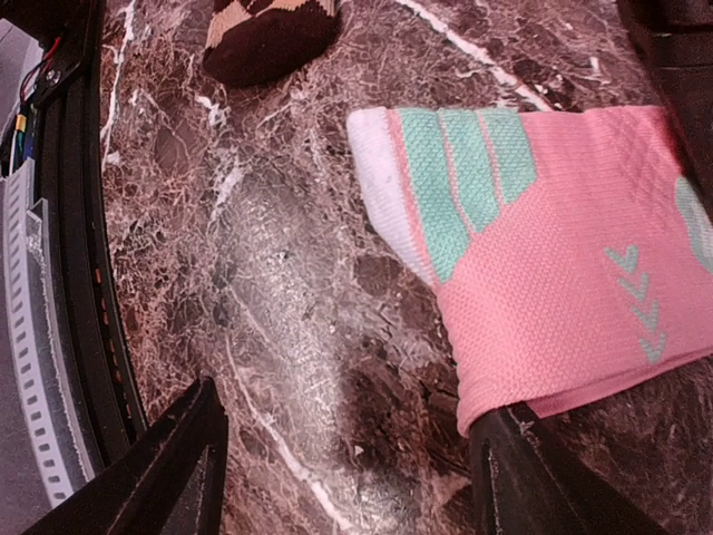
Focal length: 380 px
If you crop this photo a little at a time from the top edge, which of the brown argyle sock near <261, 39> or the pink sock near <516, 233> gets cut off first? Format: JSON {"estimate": "the brown argyle sock"}
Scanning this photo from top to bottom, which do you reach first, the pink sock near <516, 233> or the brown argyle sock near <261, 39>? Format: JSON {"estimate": "the brown argyle sock"}
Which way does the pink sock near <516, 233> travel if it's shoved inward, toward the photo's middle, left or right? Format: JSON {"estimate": "left"}
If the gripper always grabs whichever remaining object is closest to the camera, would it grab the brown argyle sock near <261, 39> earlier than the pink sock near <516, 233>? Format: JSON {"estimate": "no"}
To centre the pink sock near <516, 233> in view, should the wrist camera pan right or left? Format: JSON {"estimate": "right"}
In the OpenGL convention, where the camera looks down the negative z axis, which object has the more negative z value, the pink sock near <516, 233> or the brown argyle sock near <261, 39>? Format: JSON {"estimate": "the brown argyle sock"}
